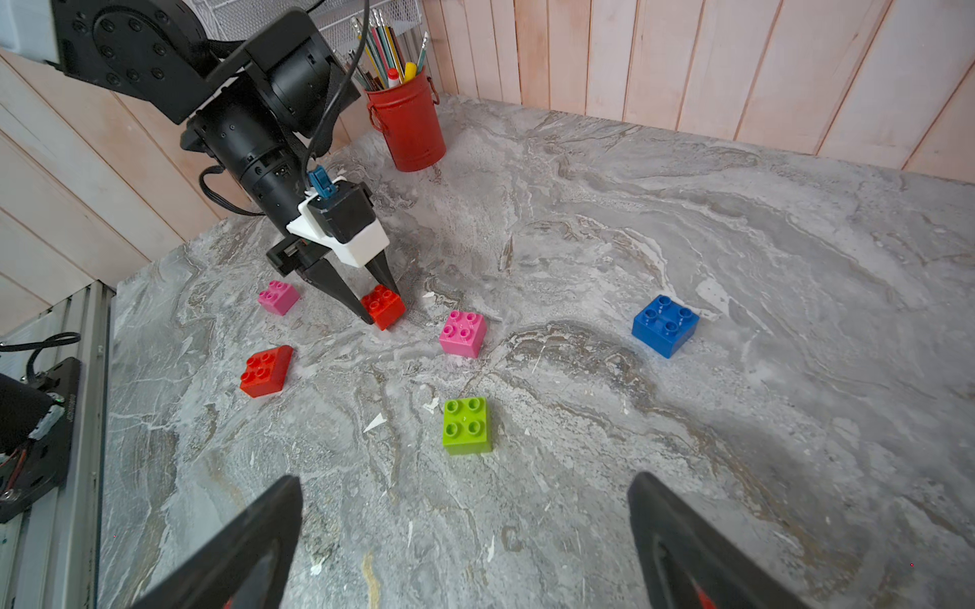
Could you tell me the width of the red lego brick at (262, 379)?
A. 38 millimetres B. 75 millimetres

A

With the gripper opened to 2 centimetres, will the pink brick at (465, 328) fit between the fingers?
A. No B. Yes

A

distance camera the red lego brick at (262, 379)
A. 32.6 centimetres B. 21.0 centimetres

A

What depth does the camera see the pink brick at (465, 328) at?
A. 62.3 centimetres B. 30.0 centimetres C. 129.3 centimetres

B

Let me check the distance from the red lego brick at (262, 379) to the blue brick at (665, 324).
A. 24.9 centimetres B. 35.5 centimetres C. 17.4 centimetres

B

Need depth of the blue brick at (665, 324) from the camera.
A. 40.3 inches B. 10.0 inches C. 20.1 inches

B

